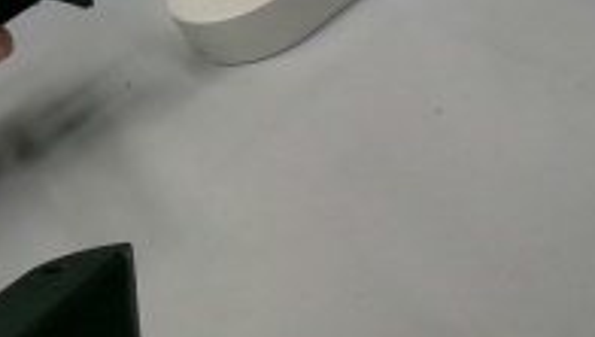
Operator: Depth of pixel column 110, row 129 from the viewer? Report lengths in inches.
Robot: 15.3 inches
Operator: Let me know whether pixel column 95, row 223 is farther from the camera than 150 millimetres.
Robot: yes
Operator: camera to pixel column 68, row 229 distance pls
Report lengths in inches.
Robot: 13.5 inches
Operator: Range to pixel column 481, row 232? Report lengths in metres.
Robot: 0.237 metres
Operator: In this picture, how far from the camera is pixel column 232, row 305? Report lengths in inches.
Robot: 10.4 inches
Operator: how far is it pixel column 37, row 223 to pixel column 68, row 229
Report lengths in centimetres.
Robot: 2.4 centimetres
